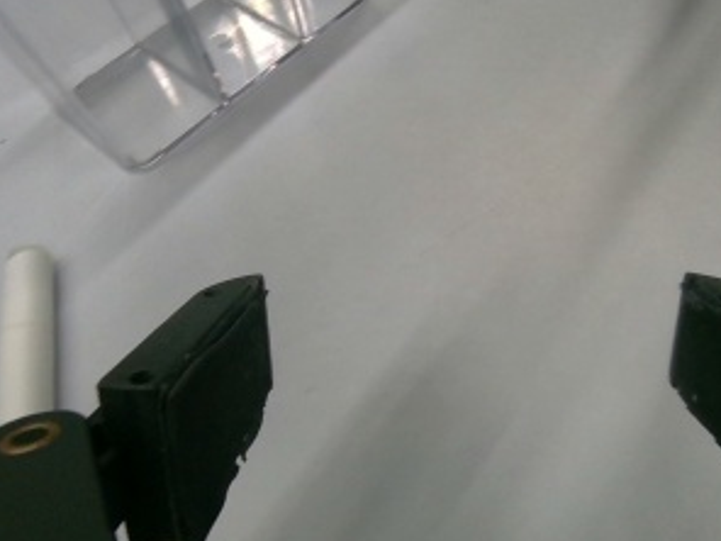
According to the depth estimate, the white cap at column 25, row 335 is one hundred fifty-seven millimetres from the camera.
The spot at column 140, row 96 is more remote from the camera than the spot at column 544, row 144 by thirty-five millimetres.
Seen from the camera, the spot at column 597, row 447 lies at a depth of one hundred thirty-one millimetres.
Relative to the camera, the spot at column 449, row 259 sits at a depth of one hundred sixty-three millimetres.
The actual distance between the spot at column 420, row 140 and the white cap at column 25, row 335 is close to one hundred thirty-six millimetres.
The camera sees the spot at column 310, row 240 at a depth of one hundred seventy-three millimetres.
